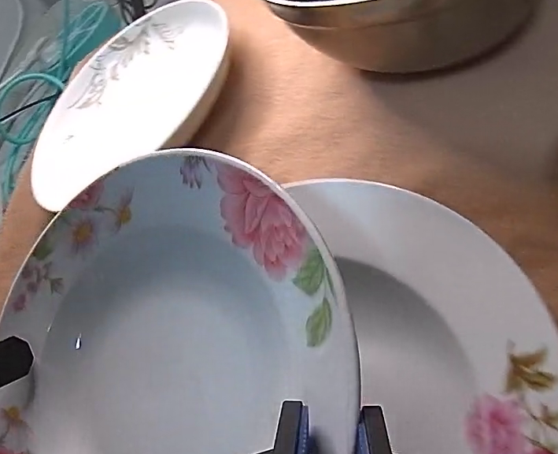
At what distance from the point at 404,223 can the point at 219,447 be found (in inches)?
3.99

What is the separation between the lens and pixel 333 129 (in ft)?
0.78

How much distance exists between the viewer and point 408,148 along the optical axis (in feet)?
0.69

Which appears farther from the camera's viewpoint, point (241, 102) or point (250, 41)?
point (250, 41)

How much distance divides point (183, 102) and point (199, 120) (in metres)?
0.06

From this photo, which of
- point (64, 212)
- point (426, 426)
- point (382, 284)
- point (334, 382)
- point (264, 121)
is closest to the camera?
point (334, 382)

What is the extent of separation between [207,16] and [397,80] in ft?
0.51

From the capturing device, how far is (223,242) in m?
0.17

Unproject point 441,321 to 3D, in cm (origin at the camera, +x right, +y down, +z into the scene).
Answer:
(5.4, 3.1, 15.3)

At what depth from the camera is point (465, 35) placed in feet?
0.59

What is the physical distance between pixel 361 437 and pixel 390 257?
8.2cm

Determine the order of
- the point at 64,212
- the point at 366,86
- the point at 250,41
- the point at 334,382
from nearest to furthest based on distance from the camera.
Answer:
the point at 334,382 → the point at 64,212 → the point at 366,86 → the point at 250,41

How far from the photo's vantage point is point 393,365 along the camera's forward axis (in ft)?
0.54

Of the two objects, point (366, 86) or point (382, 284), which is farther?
point (366, 86)

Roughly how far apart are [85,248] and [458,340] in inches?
6.07

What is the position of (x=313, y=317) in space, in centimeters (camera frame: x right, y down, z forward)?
(0.9, 2.4, 12.8)

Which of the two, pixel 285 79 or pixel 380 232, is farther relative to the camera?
pixel 285 79

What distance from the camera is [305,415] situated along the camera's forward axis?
0.369 feet

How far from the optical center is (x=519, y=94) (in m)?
0.20

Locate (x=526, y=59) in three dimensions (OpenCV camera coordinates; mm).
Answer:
(115, -84, 202)

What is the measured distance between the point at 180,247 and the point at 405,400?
99 millimetres

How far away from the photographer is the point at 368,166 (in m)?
0.22

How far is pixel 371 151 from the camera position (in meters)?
0.22
